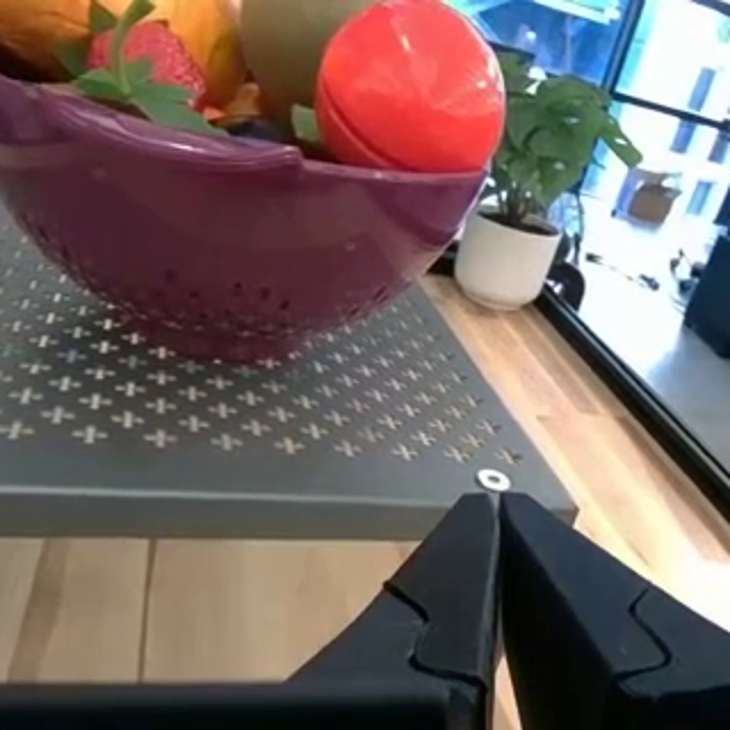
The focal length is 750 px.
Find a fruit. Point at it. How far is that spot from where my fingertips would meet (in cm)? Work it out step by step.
Where the fingertips would meet: at (514, 532), depth ≈ 10.9 cm
Fruit: at (411, 90), depth ≈ 18.9 cm
Forward = object depth - fingertip depth = 18.9 - 10.9 = 8.0 cm
Right of the fingertips ≈ -1.8 cm
Down from the fingertips ≈ -9.9 cm
Distance = √(forward² + right² + down²) = √(8.0² + (-1.8)² + (-9.9)²) = 12.9 cm
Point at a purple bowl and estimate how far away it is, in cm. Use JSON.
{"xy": [245, 242], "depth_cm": 16.2}
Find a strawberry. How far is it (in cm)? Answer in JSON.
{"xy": [153, 44], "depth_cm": 18.0}
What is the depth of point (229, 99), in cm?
23.2
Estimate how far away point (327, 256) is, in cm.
17.4
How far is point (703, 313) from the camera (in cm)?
390.7
